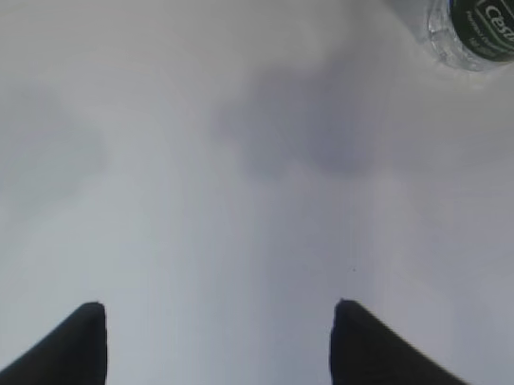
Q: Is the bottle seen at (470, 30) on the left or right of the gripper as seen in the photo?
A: right
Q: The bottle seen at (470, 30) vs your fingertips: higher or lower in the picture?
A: higher
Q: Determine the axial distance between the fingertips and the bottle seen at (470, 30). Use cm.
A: 16.9 centimetres
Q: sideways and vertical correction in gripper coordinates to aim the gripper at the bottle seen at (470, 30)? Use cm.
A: 13.5 centimetres right, then 7.3 centimetres up
